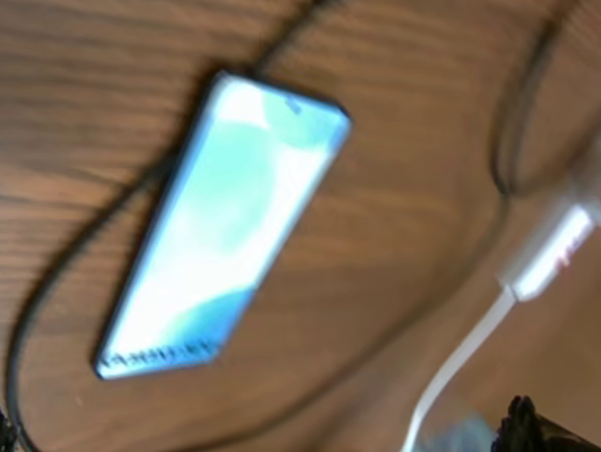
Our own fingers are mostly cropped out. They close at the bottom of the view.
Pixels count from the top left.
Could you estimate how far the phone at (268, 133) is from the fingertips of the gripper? 13 centimeters from the fingertips.
